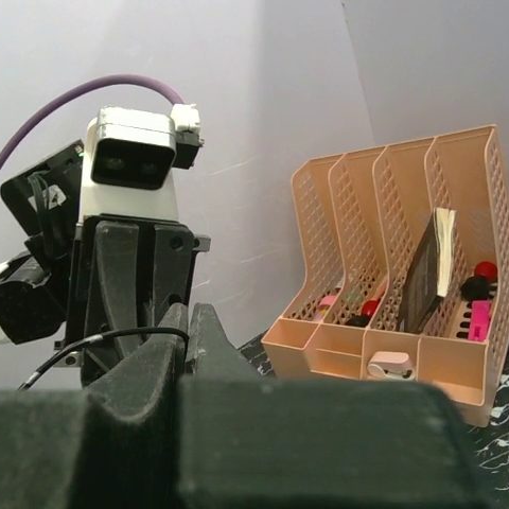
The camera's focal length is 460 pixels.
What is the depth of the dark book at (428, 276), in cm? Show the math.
True size ≈ 17.2 cm
Edge pixels: (417, 333), (442, 209)
Size in pixels = sqrt((442 - 417)^2 + (333 - 209)^2) = 126 px
Depth = focal length * true size / size in pixels = 460 * 17.2 / 126 = 62.8 cm
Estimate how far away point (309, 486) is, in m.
0.029
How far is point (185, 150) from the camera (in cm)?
25.4
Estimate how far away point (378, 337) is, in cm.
67.6
